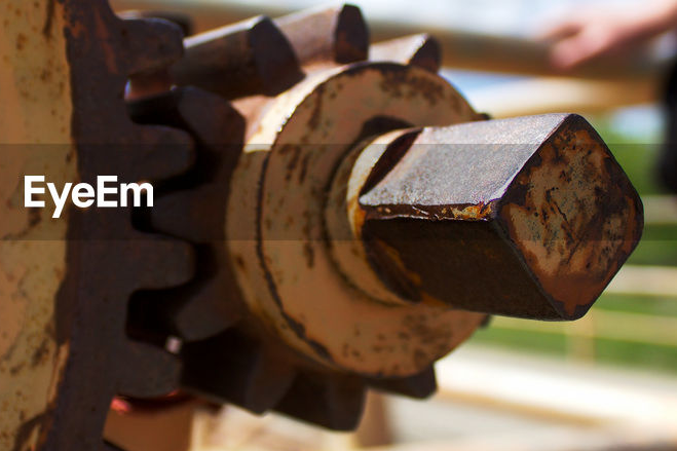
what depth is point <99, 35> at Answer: 37.8cm
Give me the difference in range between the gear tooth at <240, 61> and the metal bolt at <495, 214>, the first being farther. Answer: 10.7cm
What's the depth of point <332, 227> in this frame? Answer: 38.9cm
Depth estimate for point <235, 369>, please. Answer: 42.7cm
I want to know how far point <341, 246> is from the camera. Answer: 38.8cm
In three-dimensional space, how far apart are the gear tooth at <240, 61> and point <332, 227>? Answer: 7.5cm
